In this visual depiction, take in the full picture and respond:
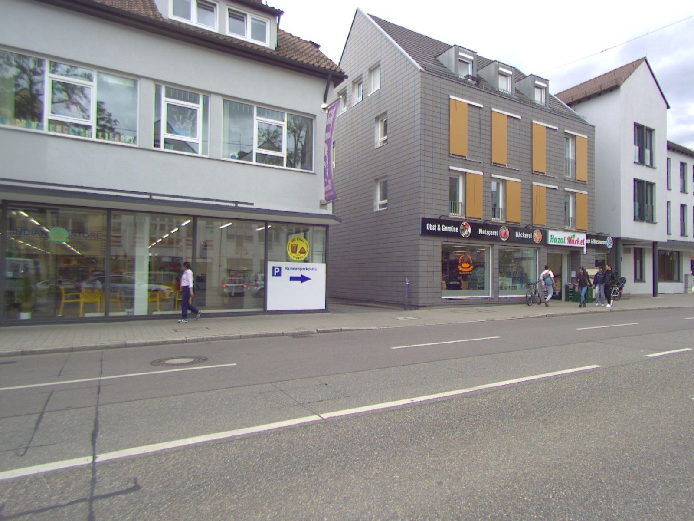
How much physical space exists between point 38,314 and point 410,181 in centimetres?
1263

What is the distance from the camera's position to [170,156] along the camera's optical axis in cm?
1240

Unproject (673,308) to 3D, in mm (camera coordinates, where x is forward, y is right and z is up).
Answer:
(16446, 12941, -1823)

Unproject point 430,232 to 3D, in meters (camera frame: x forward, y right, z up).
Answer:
(16.75, 3.28, 1.07)

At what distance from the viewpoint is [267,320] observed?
11.7 meters

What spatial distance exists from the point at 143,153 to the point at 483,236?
1320 centimetres

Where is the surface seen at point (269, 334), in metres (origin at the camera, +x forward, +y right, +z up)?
(9.97, -1.80, -1.64)

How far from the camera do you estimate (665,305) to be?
1836cm

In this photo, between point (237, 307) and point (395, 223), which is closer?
point (237, 307)

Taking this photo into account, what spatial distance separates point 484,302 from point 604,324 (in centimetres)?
693

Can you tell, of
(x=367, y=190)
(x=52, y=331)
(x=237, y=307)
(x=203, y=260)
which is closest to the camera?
(x=52, y=331)

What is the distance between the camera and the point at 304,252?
48.0 feet

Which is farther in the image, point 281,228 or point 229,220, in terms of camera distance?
point 281,228

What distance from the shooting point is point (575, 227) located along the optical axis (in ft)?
70.2

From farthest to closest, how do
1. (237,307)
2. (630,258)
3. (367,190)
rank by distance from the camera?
(630,258), (367,190), (237,307)

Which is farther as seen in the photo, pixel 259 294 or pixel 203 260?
pixel 203 260

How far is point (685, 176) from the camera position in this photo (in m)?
32.8

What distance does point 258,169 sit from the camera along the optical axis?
13.7 meters

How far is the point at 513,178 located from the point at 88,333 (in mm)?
17098

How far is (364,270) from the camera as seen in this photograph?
1987 centimetres

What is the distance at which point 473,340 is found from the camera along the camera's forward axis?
8544 mm

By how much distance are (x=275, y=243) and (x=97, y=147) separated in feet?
26.0

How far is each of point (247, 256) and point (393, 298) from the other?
20.5 feet
